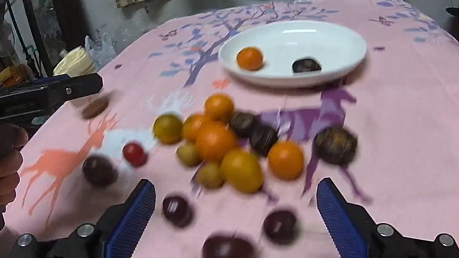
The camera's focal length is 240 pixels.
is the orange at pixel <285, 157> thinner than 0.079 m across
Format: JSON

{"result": true}

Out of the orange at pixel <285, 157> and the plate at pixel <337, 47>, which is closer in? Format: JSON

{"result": "orange"}

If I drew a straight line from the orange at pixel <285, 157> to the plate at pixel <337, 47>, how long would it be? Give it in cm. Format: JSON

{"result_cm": 29.3}

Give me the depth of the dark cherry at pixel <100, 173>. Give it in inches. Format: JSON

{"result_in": 9.4}

